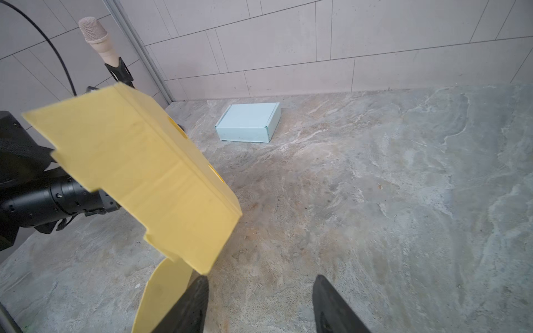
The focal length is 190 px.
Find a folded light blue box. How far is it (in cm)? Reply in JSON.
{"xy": [247, 122], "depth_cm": 47.8}
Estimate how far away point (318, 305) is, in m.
0.084
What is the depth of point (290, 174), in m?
0.389
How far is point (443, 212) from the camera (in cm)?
27.2
